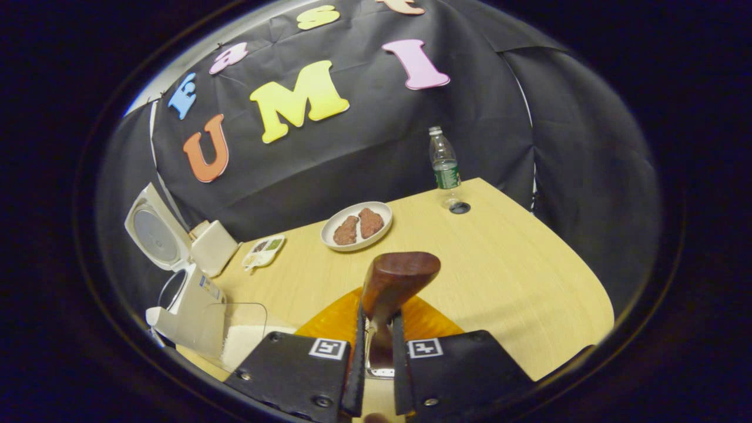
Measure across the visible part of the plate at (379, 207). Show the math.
Actual size ≈ 20.0 cm
Edge pixels: (320, 237), (392, 217)
Size in pixels = √((392 - 320)² + (237 - 217)²) = 75 px
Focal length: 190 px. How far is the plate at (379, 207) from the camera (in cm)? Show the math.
Depth = focal length · actual size / size in pixels = 190 · 20.0 / 75 = 50.7 cm
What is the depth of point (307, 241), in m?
0.524
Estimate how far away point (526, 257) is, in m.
0.233
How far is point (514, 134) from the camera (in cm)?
55.3
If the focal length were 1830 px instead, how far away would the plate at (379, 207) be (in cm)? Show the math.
Depth = focal length · actual size / size in pixels = 1830 · 20.0 / 75 = 488.0 cm
